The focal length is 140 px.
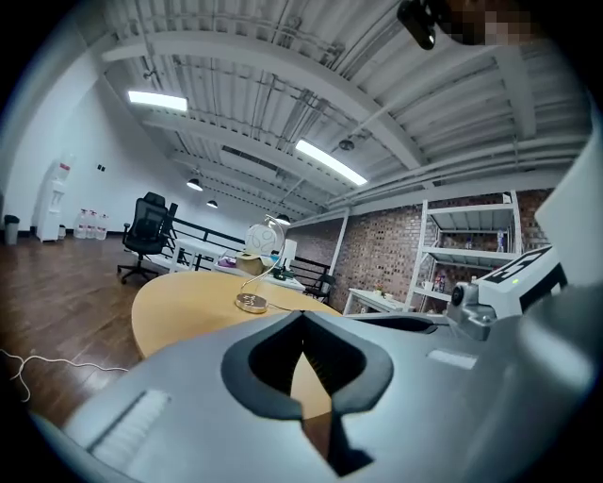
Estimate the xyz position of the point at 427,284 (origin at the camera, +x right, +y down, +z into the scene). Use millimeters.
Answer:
(1351, 471, 1193)

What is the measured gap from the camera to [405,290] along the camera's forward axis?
178.5 cm

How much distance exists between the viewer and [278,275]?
4.301 feet

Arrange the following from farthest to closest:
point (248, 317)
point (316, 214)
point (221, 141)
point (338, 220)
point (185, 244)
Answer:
point (316, 214), point (338, 220), point (221, 141), point (185, 244), point (248, 317)

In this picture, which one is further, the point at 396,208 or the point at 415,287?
the point at 396,208

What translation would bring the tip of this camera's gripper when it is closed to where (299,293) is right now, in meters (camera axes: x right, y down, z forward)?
(-0.024, 0.361, 0.952)

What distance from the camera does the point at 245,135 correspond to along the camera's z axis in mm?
2446

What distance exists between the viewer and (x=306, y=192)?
12.421ft

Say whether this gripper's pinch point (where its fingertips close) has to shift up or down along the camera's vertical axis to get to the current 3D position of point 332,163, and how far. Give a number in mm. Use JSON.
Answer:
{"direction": "up", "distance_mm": 1152}

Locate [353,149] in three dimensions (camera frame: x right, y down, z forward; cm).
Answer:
(90.1, -156.5, 211.5)

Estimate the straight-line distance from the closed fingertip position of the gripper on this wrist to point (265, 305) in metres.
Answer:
0.565

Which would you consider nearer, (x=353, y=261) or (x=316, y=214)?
(x=353, y=261)

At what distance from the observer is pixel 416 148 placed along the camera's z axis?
58.82 inches

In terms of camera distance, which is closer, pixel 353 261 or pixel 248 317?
pixel 248 317

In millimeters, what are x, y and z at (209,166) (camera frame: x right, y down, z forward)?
(-2883, -2335, 3725)

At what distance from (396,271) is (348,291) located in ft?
3.703

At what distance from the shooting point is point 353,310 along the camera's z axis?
2.491 metres

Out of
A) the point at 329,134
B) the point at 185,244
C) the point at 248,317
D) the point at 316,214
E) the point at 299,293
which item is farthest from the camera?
the point at 316,214

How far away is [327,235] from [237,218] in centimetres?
329.5

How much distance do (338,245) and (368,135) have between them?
8.014 feet

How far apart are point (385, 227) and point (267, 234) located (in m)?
2.602

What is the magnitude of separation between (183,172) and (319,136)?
4993 mm

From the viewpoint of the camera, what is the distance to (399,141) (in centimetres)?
131.9

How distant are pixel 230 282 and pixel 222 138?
2979mm

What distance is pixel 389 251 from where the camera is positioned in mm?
2256

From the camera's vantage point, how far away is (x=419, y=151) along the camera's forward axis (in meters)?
1.526

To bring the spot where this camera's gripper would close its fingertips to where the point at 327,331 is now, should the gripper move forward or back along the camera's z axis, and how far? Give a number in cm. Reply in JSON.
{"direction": "back", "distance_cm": 3.2}
